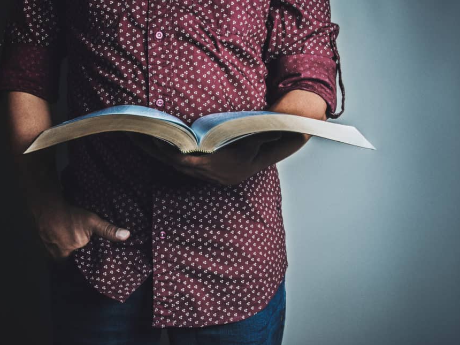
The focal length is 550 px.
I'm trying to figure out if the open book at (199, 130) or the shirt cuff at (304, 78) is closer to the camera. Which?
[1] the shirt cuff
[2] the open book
[2]

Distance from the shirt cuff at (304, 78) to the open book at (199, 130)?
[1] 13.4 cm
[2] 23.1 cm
[2]

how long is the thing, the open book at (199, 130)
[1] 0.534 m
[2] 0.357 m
[2]

